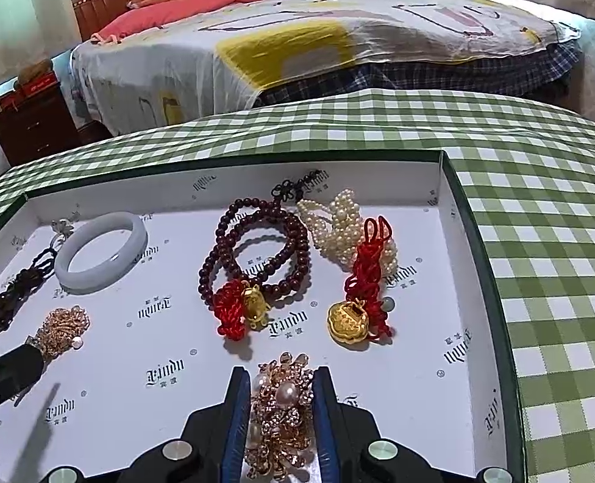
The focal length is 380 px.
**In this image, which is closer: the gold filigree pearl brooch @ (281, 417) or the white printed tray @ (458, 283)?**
the gold filigree pearl brooch

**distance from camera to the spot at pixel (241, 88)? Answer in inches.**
18.2 inches

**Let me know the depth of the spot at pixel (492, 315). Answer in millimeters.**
119 millimeters

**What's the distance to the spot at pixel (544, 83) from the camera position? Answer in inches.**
39.4 inches

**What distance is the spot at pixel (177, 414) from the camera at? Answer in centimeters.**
13.6 centimeters

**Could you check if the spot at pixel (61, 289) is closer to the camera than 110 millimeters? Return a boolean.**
false

